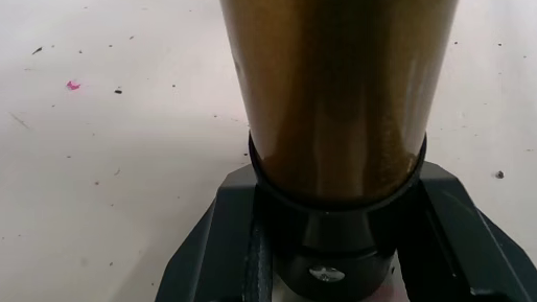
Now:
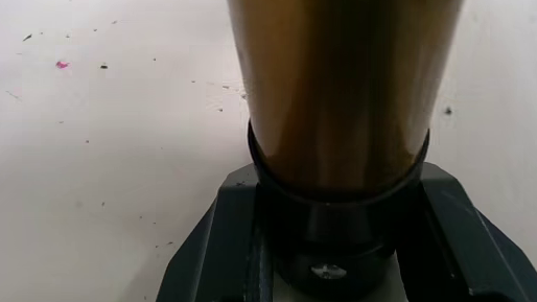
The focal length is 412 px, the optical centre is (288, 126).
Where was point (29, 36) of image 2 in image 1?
[39, 48]
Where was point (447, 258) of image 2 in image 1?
on the gripper
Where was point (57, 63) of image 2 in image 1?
[68, 83]
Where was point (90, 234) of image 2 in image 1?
[93, 300]
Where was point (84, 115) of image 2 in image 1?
[92, 148]
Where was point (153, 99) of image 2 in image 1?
[169, 134]
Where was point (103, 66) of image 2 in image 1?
[117, 89]
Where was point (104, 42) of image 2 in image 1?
[119, 61]
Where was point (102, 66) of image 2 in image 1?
[116, 89]
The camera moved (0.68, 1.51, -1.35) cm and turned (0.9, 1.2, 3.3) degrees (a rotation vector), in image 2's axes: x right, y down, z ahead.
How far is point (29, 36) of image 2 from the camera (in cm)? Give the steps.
Match in image 1: (39, 48)
Lens distortion: small
Without the rotation = (39, 48) rotated by (-0.9, -1.2, -3.3) degrees = (24, 69)
Disparity in y = 69 − 36 = 33 px
Pixels from centre = 69 − 126 = -57 px
Depth = (focal length × move down − pixels from centre × move ahead) / disparity = (412 × 1.51 − (-57) × (-1.35)) / 33 = (622.12 − 76.95) / 33 = 545.17 / 33 = 16.5 cm
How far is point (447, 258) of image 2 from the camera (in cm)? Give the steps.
Match in image 1: it moves with the camera, so can't triangulate
Estimated depth ≈ 6.1 cm
